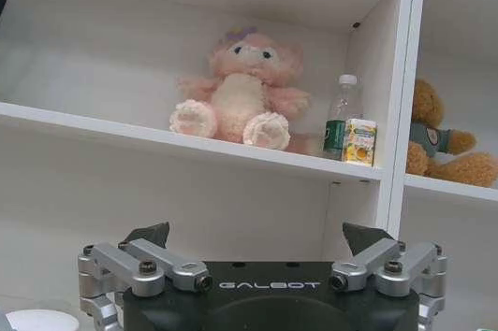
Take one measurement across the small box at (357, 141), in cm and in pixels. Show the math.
Physical span: about 4.9 cm
Edge pixels: (343, 140), (375, 143)
Span in the image = sqrt((375 - 343)^2 + (143 - 140)^2) = 32 px
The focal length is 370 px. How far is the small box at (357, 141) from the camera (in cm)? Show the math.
Depth = focal length * physical span / span in the image = 370 * 4.9 / 32 = 56.7 cm
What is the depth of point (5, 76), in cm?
75.3
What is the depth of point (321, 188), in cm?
76.9
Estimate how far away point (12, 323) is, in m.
0.377
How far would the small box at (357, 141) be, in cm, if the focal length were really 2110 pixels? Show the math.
Depth = focal length * physical span / span in the image = 2110 * 4.9 / 32 = 323.1 cm
